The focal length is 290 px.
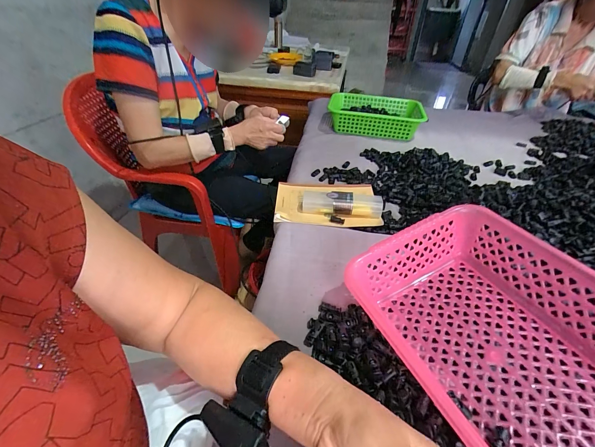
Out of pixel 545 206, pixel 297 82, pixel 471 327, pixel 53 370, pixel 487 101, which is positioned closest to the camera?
pixel 53 370

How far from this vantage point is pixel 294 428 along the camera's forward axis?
0.794 feet

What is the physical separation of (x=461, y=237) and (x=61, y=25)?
4.183 feet

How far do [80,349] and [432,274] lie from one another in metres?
0.407

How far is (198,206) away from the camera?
0.771 metres

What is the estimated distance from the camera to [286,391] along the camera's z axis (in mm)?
253

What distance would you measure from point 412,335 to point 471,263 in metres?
0.146

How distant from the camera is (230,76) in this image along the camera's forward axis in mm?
1761

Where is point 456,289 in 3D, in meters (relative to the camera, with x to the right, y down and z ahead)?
(0.216, 0.088, 0.394)

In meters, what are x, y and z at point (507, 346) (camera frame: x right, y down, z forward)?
(0.238, 0.139, 0.330)

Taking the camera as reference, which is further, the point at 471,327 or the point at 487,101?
the point at 487,101

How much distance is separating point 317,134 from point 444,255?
2.108ft

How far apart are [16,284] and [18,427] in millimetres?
81

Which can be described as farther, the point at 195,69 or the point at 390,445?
the point at 195,69

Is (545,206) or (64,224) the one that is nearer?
(64,224)

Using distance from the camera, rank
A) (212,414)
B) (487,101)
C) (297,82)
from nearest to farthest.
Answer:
1. (212,414)
2. (487,101)
3. (297,82)

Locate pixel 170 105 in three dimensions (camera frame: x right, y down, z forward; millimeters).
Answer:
(-311, -290, 710)

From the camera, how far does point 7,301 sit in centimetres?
17.7

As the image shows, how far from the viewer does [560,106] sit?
1.212 metres

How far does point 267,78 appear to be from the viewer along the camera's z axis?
66.30 inches

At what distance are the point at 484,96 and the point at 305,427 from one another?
158.9 cm

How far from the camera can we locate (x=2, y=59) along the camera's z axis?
0.897 metres

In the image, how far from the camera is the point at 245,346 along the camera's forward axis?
28.7 centimetres
